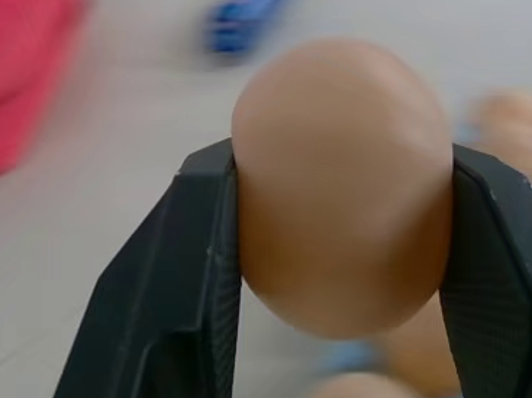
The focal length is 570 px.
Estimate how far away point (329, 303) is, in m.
0.085
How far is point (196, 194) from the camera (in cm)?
7.7
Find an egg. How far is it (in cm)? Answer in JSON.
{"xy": [341, 132], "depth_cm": 8.1}
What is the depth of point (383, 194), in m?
0.080
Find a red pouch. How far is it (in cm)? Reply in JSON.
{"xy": [9, 6], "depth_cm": 30.6}
